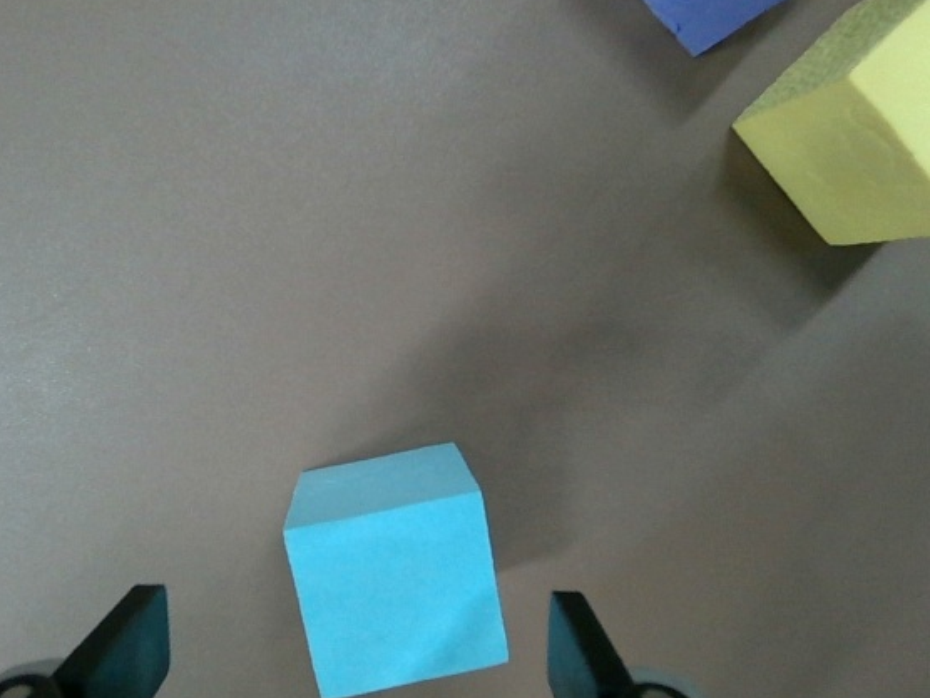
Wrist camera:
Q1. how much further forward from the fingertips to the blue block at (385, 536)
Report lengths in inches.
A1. Something like 1.3 in.

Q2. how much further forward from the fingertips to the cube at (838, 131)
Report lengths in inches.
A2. Something like 2.1 in.

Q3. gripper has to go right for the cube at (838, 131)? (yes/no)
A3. Yes.

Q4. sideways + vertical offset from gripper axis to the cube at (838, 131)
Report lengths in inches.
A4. Move the gripper 5.9 in right and 5.4 in up.

